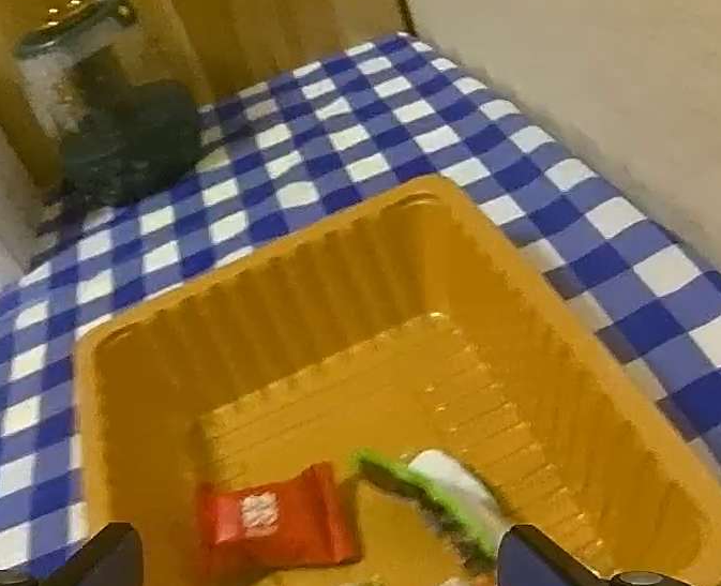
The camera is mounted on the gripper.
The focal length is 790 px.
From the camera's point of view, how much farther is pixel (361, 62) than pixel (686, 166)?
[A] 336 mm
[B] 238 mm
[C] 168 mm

A

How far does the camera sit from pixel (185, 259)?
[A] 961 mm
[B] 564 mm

B

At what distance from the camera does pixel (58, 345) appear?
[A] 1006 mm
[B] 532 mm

B

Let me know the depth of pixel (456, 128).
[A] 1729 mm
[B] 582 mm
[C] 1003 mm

B

